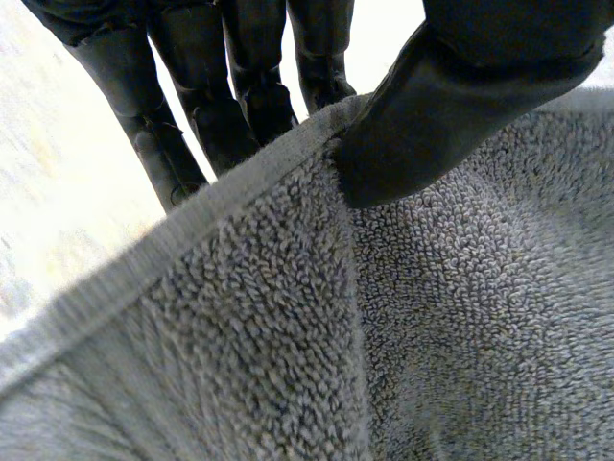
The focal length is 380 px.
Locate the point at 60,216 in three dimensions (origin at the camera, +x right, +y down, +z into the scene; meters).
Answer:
(-0.405, -0.028, 0.612)

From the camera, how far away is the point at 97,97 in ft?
2.063

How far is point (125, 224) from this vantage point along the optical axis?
63.4cm

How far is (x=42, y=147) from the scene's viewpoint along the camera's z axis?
611mm

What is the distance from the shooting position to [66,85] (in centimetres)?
61.9

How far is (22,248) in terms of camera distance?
1.954 feet

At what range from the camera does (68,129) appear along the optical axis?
61.8cm

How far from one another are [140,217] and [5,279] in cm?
22.1

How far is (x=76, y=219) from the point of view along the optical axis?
2.024 ft

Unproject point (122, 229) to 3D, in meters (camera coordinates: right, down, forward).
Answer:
(-0.313, -0.008, 0.632)

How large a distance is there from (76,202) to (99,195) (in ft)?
0.120

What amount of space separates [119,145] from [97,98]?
3.34 inches

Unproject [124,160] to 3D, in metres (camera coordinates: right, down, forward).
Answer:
(-0.315, -0.125, 0.643)

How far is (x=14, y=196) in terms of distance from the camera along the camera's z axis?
600mm

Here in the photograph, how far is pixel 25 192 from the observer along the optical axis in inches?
23.73
